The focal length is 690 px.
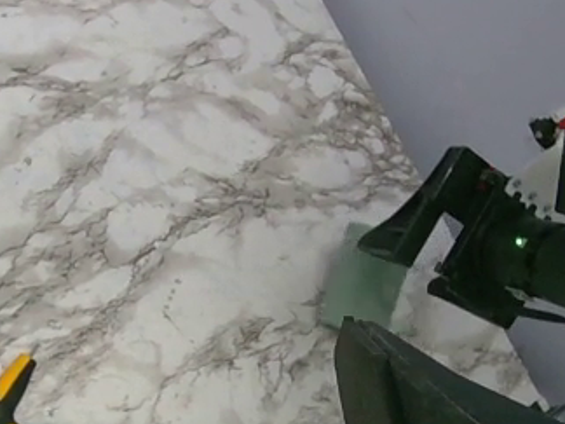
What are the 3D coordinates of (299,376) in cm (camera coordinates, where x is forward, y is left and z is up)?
(63.5, -1.5, -15.2)

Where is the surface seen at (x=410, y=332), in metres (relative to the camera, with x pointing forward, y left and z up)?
(0.741, -0.134, -0.128)

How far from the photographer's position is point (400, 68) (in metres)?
0.873

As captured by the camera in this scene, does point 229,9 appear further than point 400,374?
Yes

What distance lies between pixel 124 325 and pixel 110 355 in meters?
0.029

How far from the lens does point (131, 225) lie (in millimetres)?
600

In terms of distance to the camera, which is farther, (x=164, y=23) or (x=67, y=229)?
(x=164, y=23)

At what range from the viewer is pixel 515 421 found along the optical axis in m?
0.093

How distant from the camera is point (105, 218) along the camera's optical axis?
588 mm

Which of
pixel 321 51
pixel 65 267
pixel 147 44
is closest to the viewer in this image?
pixel 65 267

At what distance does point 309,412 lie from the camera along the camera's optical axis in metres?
0.625

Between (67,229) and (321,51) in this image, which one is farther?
(321,51)

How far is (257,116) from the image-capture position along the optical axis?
29.34 inches

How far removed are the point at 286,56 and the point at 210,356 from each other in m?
0.384

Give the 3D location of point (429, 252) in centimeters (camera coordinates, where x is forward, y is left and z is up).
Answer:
(80.9, -16.6, -4.7)

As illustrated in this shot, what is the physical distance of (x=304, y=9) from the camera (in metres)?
0.866

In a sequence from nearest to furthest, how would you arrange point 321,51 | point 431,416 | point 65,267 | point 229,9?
point 431,416
point 65,267
point 229,9
point 321,51

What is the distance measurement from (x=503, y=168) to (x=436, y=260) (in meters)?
0.126

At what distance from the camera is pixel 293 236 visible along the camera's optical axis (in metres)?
0.703

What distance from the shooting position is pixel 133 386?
0.538 meters

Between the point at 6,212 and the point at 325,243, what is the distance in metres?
0.328

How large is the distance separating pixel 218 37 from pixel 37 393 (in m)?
0.440

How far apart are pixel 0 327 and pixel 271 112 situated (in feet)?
1.262
